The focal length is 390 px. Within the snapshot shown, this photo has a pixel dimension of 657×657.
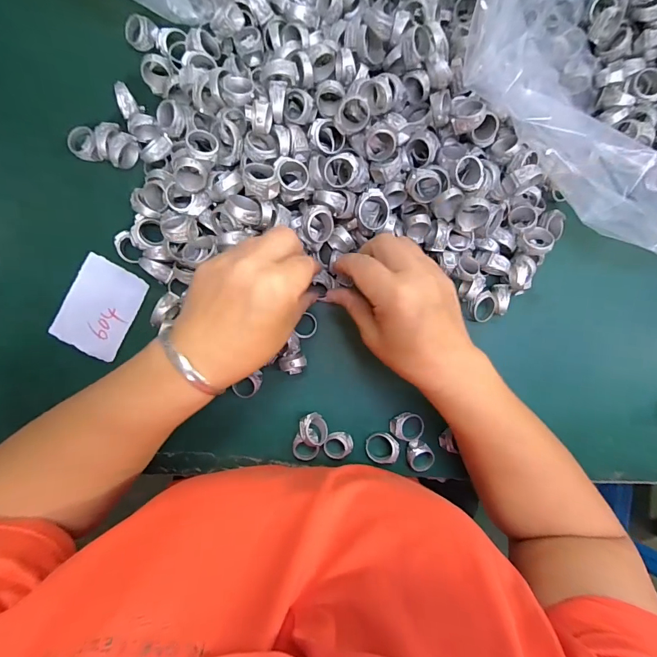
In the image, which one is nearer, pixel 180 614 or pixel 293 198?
pixel 180 614

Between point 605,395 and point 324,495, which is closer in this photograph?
point 324,495

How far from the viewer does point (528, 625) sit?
0.629 feet

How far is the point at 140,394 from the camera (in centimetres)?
25.1

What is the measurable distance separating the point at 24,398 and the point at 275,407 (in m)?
0.225

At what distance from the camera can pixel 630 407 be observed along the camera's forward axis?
373 millimetres

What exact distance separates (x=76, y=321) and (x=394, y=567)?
1.020 ft

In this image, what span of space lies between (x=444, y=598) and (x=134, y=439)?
0.685 ft

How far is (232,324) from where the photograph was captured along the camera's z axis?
24.1 centimetres

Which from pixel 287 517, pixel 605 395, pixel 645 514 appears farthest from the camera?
pixel 645 514

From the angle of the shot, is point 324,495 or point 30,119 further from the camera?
point 30,119

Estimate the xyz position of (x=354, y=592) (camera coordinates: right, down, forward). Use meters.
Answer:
(0.014, 0.141, 0.200)

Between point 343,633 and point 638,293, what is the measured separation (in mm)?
384

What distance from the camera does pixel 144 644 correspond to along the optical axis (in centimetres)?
16.1

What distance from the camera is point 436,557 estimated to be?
0.218 meters

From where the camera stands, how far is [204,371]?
244 millimetres

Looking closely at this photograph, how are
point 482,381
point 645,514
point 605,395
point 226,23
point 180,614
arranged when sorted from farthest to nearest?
point 645,514 → point 605,395 → point 226,23 → point 482,381 → point 180,614

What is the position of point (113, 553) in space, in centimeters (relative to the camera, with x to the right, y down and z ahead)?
(-11.2, 11.8, 20.1)

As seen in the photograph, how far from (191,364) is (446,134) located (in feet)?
0.853

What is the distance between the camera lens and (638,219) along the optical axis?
311 mm

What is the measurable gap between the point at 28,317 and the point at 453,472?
1.297 feet

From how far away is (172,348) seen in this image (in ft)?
0.792

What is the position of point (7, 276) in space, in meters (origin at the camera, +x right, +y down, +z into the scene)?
(-0.266, -0.042, 0.330)
